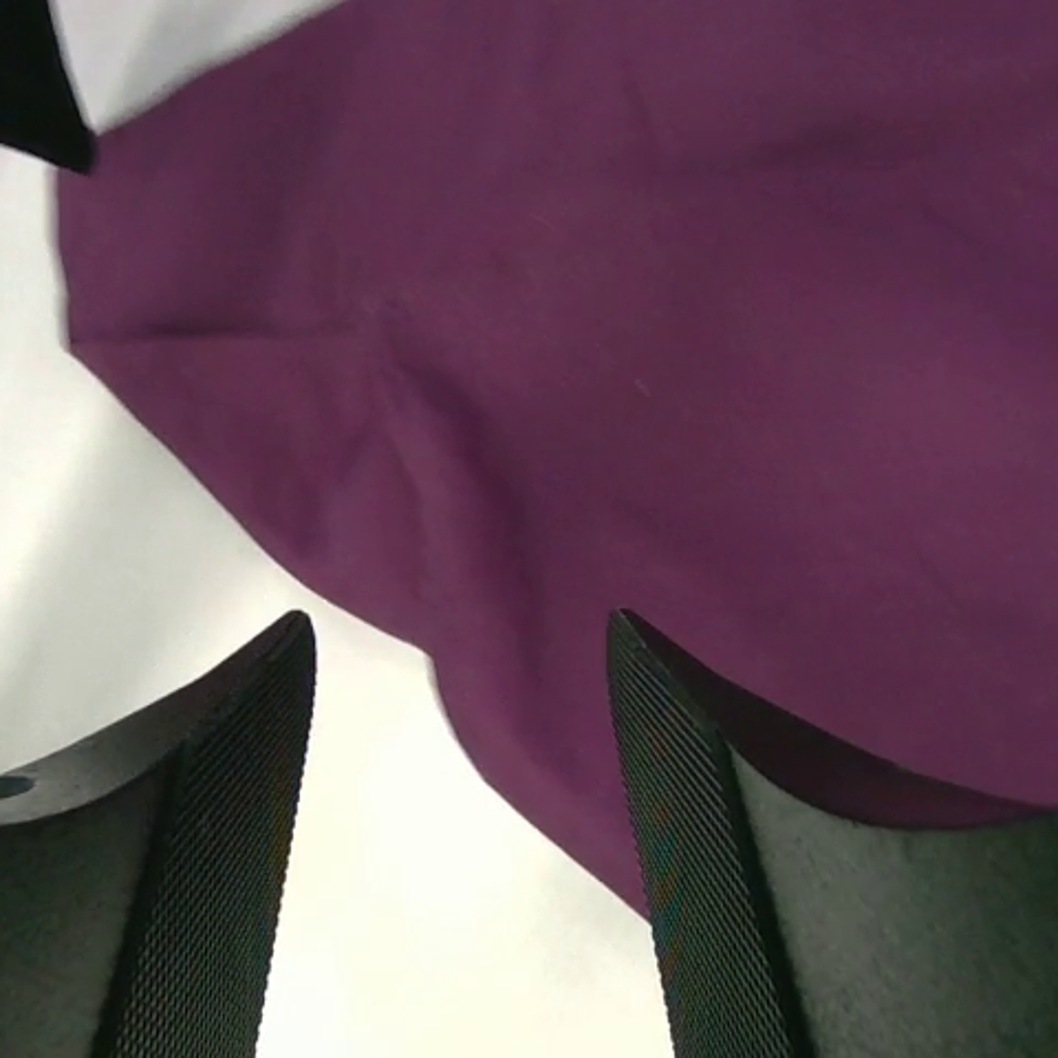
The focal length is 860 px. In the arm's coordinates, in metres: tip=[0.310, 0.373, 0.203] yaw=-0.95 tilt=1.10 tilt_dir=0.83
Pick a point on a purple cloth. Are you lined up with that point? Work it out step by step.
Purple cloth: pixel (748, 320)
Spot straight below the gripper: (648, 667)
Error right in the picture ≈ 0.043 m
Error up in the picture ≈ 0.125 m
Picture right, in the arm's axes = (cos(yaw), sin(yaw)) = (cos(-0.95), sin(-0.95)) = (0.582, -0.813)
Picture up, in the arm's axes = (-sin(yaw), cos(yaw)) = (0.813, 0.582)
Move = error right × picture right + error up × picture up = 0.043 × (0.582, -0.813) + 0.125 × (0.813, 0.582) = (0.127, 0.038) m
New position = tip + move = (0.310, 0.373) + (0.127, 0.038) = (0.437, 0.411) m
Distance to move = √(0.127² + 0.038²) = 0.133 m
Lined up (within 0.02 m)? 0.133 ≥ 0.02, so no
